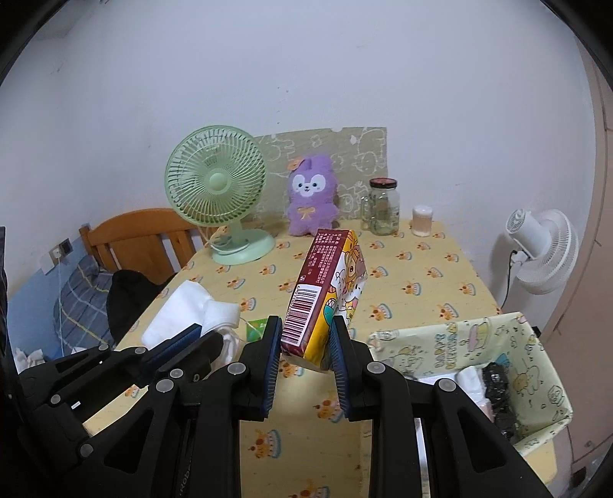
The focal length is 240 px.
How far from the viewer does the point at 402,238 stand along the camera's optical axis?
56.6 centimetres

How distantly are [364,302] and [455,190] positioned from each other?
50.9 centimetres

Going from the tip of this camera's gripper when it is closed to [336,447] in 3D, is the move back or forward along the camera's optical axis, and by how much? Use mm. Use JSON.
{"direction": "forward", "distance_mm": 64}

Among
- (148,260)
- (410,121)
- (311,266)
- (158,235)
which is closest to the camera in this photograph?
(311,266)

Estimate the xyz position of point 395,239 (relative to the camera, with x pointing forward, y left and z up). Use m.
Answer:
(0.566, -0.230, 0.060)

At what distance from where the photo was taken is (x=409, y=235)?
580mm

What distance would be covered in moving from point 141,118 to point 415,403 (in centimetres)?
99.5

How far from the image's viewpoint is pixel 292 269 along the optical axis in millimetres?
504

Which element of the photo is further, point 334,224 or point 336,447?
point 334,224

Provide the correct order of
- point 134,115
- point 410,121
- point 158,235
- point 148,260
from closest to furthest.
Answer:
point 410,121
point 134,115
point 158,235
point 148,260

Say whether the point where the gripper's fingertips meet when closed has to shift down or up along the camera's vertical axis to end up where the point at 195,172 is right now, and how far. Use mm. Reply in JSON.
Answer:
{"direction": "up", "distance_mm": 214}

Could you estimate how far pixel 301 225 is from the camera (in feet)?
2.030

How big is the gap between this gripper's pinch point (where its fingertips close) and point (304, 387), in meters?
0.181

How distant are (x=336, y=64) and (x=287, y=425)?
768mm

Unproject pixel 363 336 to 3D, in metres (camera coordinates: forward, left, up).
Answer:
(0.326, -0.085, -0.106)

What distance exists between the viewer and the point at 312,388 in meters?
0.265

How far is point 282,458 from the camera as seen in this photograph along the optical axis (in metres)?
0.186

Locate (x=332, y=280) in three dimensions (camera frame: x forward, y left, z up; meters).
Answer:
(0.111, -0.013, -0.008)

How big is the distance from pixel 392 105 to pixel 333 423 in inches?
27.86

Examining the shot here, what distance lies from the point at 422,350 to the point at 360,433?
4.42 inches

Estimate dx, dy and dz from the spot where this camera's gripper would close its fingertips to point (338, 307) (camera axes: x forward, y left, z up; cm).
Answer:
(-0.8, -1.7, 1.3)

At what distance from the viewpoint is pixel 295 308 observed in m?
0.109

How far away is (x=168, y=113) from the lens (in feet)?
1.877

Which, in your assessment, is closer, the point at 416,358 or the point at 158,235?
the point at 416,358

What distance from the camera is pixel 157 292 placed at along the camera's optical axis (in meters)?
0.866

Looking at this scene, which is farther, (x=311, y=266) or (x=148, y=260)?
(x=148, y=260)

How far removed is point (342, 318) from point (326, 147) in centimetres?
60.7
